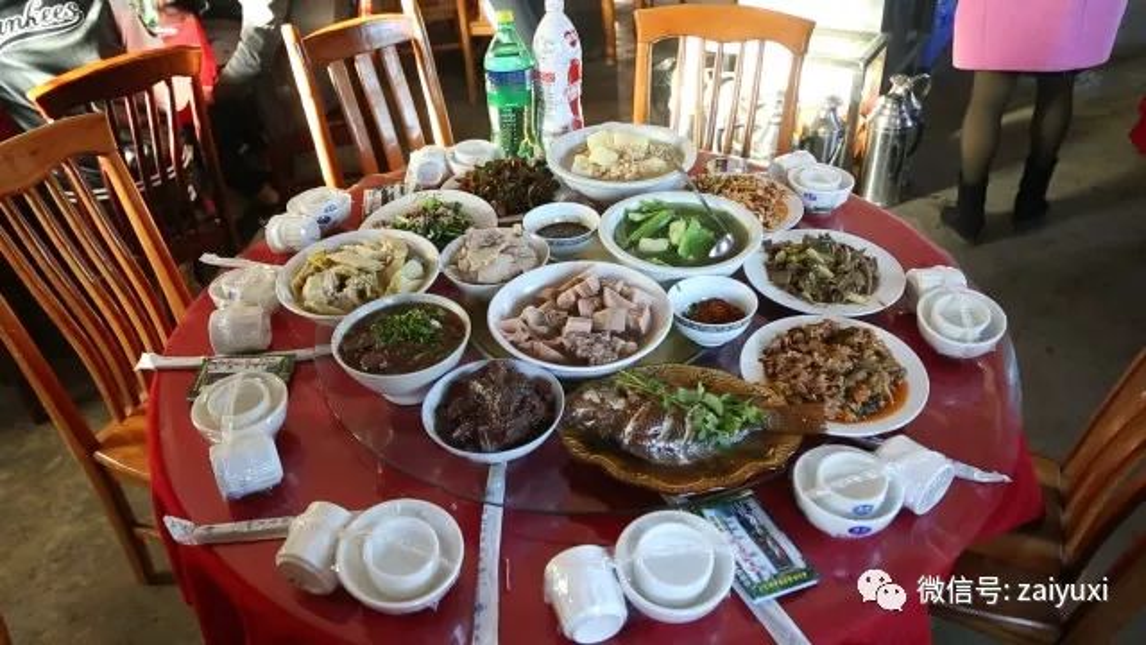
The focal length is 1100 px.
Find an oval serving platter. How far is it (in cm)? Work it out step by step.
Location: (701, 472)
Edge pixels: (566, 448), (821, 423)
Size in the image = √((821 − 566)² + (448 − 423)²) = 256 px
Physical size ≈ 29.9 cm
Distance from the camera = focal length × physical size ÷ size in the image = 1100 × 29.9 ÷ 256 = 128.5 cm
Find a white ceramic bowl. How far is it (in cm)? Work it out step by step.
Location: (557, 276)
Edge pixels: (489, 307), (670, 318)
Size in the image = √((670 − 489)² + (318 − 307)²) = 181 px
Physical size ≈ 25.1 cm
Distance from the camera = focal length × physical size ÷ size in the image = 1100 × 25.1 ÷ 181 = 152.5 cm
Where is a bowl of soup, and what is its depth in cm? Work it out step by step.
Location: (679, 235)
Edge pixels: (597, 232), (763, 237)
Size in the image = √((763 − 597)² + (237 − 232)²) = 166 px
Physical size ≈ 24.6 cm
Distance from the camera = focal length × physical size ÷ size in the image = 1100 × 24.6 ÷ 166 = 163.0 cm
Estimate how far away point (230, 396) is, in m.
1.404
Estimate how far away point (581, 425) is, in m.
1.304
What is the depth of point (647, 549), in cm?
119.1
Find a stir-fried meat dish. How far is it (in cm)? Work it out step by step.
Location: (835, 369)
Edge pixels: (763, 355), (903, 386)
Size in the image = √((903 − 763)² + (386 − 355)²) = 143 px
Physical size ≈ 18.1 cm
Distance from the camera = focal length × physical size ÷ size in the image = 1100 × 18.1 ÷ 143 = 139.2 cm
